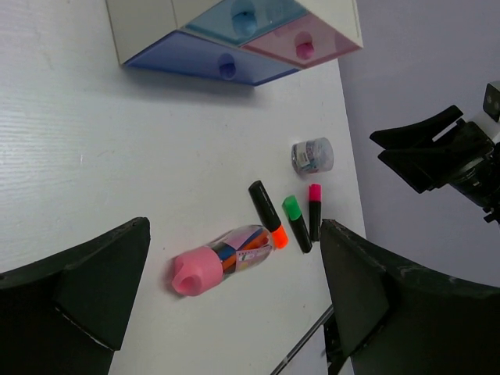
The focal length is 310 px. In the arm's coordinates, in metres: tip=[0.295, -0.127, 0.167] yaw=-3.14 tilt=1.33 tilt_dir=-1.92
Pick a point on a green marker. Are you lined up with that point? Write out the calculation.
Green marker: pixel (291, 205)
Spot straight below the gripper: (80, 242)
Error right in the image ≈ 0.310 m
Error up in the image ≈ 0.083 m
Image right, in the arm's axes = (cos(yaw), sin(yaw)) = (cos(-3.14), sin(-3.14)) = (-1.000, -0.002)
Image up, in the arm's axes = (-sin(yaw), cos(yaw)) = (0.002, -1.000)
Move = error right × image right + error up × image up = 0.310 × (-1.000, -0.002) + 0.083 × (0.002, -1.000) = (-0.310, -0.084) m
Target = tip + move = (0.295, -0.127) + (-0.310, -0.084) = (-0.015, -0.211) m
Distance to move = √((-0.310)² + (-0.084)²) = 0.321 m
Lined up (within 0.02 m)? 0.321 ≥ 0.02, so no
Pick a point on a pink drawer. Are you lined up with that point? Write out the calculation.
Pink drawer: pixel (305, 43)
Spot straight below the gripper: (80, 242)
Error right in the image ≈ 0.135 m
Error up in the image ≈ 0.208 m
Image right, in the arm's axes = (cos(yaw), sin(yaw)) = (cos(-3.14), sin(-3.14)) = (-1.000, -0.002)
Image up, in the arm's axes = (-sin(yaw), cos(yaw)) = (0.002, -1.000)
Move = error right × image right + error up × image up = 0.135 × (-1.000, -0.002) + 0.208 × (0.002, -1.000) = (-0.135, -0.208) m
Target = tip + move = (0.295, -0.127) + (-0.135, -0.208) = (0.160, -0.335) m
Distance to move = √((-0.135)² + (-0.208)²) = 0.248 m
Lined up (within 0.02 m)? 0.248 ≥ 0.02, so no
